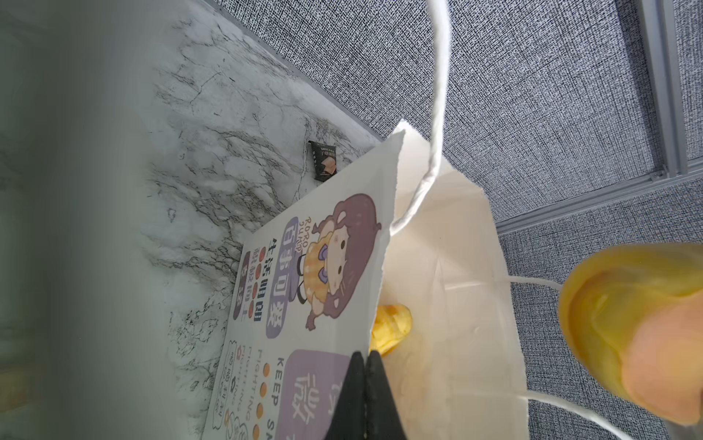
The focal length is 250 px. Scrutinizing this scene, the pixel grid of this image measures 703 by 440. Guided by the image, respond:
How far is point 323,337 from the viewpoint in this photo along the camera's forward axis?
122 millimetres

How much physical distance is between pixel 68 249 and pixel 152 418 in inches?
6.51

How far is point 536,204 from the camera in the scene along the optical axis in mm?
808

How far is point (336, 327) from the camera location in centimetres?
11.6

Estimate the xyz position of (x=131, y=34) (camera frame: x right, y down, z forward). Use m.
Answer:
(-0.286, -0.221, 0.308)

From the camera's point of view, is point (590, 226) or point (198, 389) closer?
point (198, 389)

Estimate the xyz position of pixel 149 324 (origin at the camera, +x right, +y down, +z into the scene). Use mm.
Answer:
(-211, 94, 246)

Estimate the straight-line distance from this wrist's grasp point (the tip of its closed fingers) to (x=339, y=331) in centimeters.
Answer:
2.1

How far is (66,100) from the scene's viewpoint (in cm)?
25.2

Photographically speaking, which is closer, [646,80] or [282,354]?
[282,354]

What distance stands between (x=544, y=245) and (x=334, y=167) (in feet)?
2.492

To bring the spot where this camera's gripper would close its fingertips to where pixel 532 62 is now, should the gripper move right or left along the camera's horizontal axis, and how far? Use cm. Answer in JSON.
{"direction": "right", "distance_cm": 33.2}

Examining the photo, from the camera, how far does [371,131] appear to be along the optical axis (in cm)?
60.5

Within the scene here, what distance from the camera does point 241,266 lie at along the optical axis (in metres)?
0.296

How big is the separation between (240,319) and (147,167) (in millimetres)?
196

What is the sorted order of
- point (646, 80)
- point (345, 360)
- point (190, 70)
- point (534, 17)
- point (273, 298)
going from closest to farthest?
point (345, 360)
point (273, 298)
point (190, 70)
point (534, 17)
point (646, 80)

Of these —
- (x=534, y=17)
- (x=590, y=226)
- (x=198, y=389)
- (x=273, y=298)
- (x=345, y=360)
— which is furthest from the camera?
(x=590, y=226)

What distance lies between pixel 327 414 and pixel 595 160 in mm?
848

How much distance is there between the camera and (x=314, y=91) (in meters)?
0.502

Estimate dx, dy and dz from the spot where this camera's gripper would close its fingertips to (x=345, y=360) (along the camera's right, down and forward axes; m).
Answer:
(-0.005, 0.003, 0.009)

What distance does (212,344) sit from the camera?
10.83 inches

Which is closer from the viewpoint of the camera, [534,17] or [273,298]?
[273,298]

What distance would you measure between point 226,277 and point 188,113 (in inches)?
8.26

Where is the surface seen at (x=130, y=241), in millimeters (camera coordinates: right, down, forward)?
(-237, 17, 253)

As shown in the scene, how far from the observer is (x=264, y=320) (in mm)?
196

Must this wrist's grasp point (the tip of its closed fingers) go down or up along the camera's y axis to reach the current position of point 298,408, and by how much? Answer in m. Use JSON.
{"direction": "down", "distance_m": 0.037}

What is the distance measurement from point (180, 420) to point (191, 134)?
304 mm
